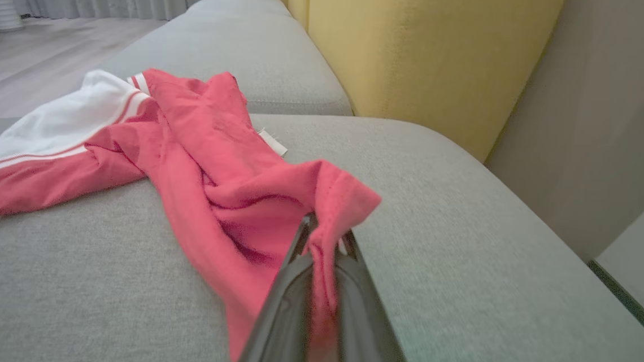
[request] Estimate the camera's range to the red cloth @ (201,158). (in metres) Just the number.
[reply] 0.174
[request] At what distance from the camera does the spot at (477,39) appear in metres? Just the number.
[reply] 0.472
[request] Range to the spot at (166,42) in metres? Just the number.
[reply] 0.707
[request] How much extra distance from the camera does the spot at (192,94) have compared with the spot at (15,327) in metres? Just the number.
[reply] 0.098
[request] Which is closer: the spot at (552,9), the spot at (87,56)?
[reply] spot at (552,9)
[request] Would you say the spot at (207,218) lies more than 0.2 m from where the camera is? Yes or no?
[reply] no
